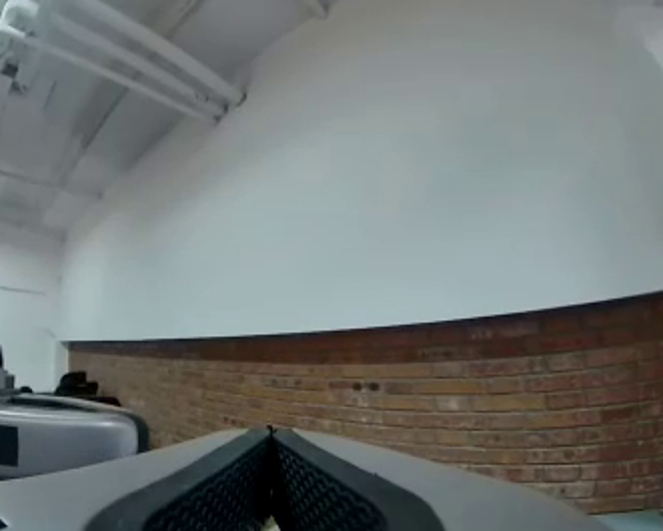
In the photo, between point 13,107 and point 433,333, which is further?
point 13,107

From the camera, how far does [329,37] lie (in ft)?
4.546

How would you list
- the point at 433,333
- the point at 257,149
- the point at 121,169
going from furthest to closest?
the point at 121,169 → the point at 257,149 → the point at 433,333

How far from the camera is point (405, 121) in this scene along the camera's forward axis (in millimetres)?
1105

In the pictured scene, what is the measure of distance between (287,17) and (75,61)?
119.8 cm

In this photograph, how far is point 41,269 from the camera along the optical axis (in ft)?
9.353

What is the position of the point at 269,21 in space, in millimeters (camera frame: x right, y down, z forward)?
(-297, -1420, 1465)

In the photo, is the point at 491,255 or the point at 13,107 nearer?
the point at 491,255

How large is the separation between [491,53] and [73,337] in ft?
13.250

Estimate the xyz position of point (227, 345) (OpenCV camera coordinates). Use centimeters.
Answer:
(-55.1, 43.4, 152.2)

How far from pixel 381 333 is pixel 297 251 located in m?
0.466

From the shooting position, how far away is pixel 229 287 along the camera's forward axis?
139.8 centimetres

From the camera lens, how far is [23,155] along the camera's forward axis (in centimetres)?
177.3

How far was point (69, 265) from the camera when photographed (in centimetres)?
294.6

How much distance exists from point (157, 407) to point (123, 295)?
910 mm

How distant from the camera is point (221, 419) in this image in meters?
1.449

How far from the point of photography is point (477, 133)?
967mm

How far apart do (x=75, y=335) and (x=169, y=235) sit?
205.8cm

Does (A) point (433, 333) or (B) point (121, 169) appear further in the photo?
(B) point (121, 169)

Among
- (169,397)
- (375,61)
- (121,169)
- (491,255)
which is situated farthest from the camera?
(121,169)

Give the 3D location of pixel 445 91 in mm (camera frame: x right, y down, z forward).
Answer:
(441, -641, 1046)

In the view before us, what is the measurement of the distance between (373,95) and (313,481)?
137.1 cm

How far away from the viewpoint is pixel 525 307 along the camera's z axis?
81.7 cm
